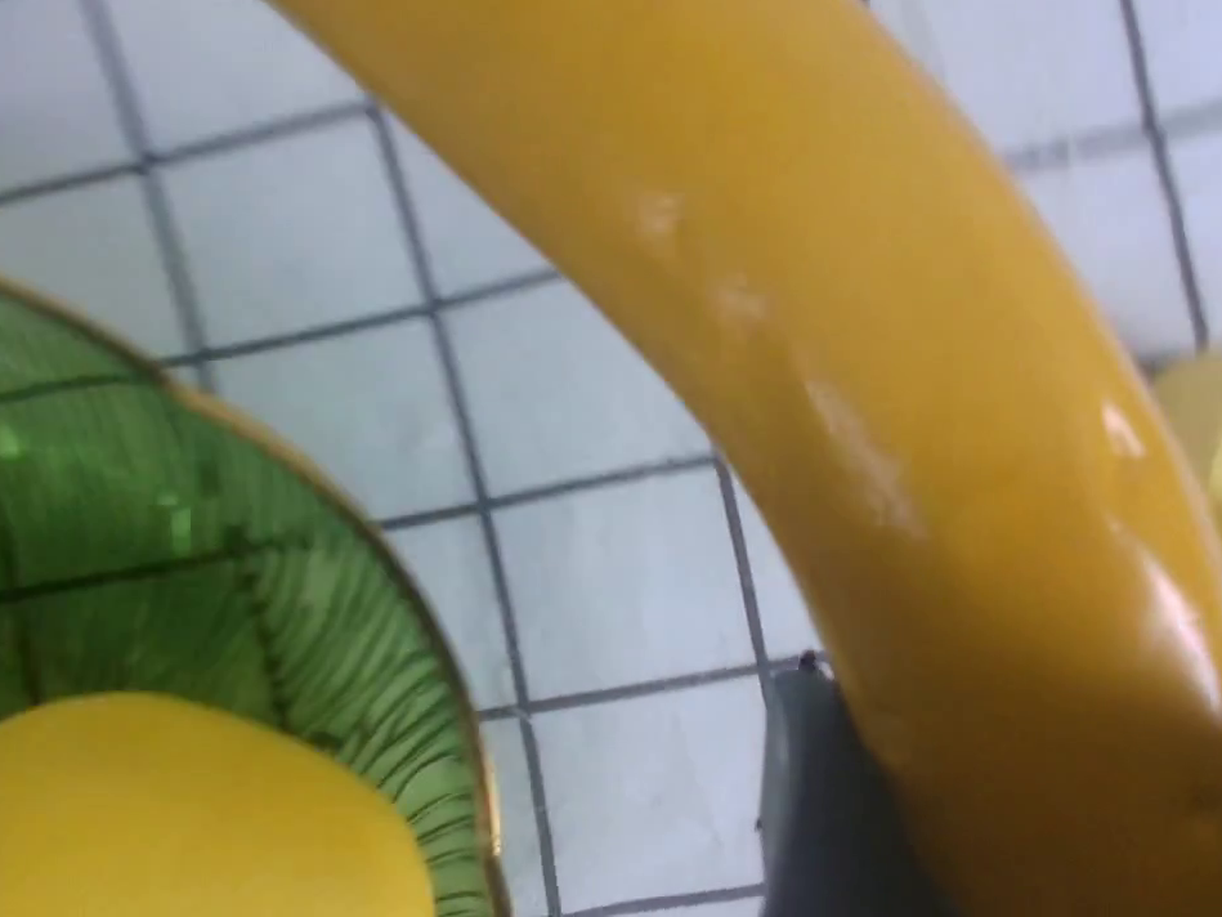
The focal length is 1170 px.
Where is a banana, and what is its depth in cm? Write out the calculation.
Pixel: (894, 429)
Endpoints: (736, 469), (1048, 232)
Size in the image = sqrt((1048 - 736)^2 + (469 - 232)^2) = 392 px
Physical size ≈ 2.6 cm
Distance = focal length * physical size / size in the image = 1170 * 2.6 / 392 = 7.8 cm
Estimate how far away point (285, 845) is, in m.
0.183
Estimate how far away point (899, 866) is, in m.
0.081
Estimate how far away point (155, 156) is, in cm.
24.6
